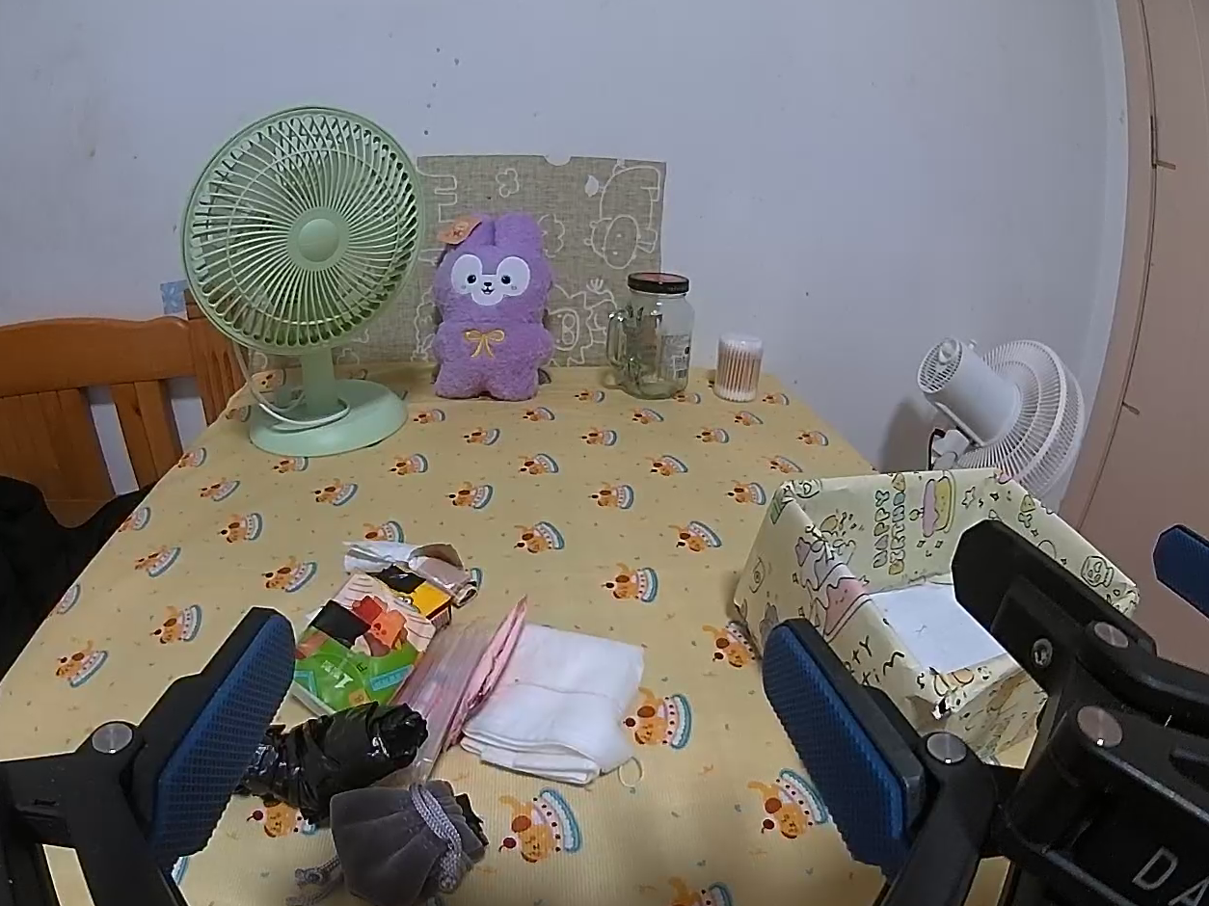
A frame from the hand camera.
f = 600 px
If the robot kept only the right half of the image, would the part of the black rolled bag at pixel x=336, y=748 still be visible?
[a] yes
[b] no
=> b
If the image is turned a quarter turn counterclockwise, does the green fan end up lower or higher than the purple plush?
[a] lower
[b] higher
=> a
If this picture were rotated 180 degrees, would the purple plush end up to the left or right of the green fan?
[a] left
[b] right
=> a
In top-left-origin pixel coordinates, is the y of the grey drawstring pouch minus the y of the pink packet at pixel x=467, y=666 positive or negative?
[a] positive
[b] negative
=> a
